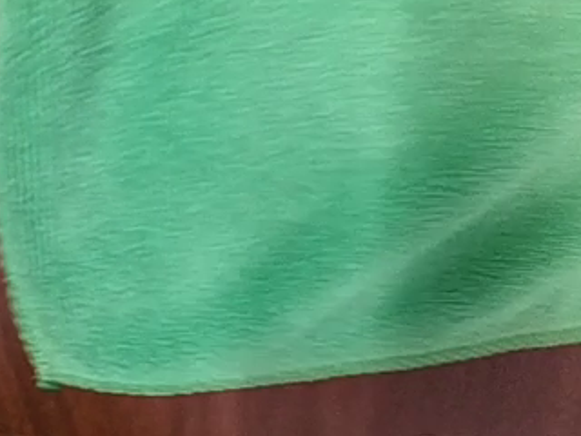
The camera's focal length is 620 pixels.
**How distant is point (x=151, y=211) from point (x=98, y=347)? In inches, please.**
1.4 inches

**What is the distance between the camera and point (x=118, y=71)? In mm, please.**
112 millimeters

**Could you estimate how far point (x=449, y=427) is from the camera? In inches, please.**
6.3 inches

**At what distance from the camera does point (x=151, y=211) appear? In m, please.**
0.124 meters

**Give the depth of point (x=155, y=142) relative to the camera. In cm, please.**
11.8 centimeters

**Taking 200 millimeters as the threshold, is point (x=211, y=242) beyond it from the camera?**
nope

